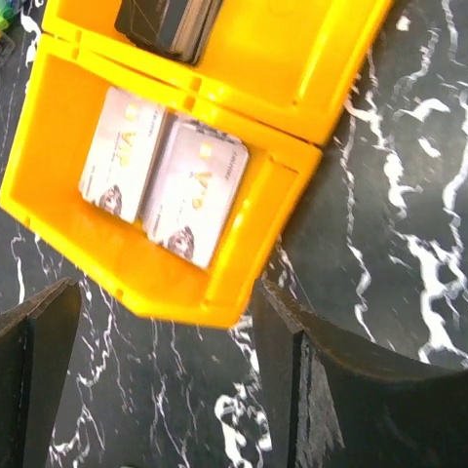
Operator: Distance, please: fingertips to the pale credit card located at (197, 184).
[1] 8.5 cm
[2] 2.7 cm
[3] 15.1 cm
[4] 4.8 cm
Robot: 3
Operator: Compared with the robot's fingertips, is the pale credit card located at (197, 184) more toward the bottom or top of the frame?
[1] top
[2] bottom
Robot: 1
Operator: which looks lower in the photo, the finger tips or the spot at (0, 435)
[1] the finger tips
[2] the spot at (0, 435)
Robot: 2
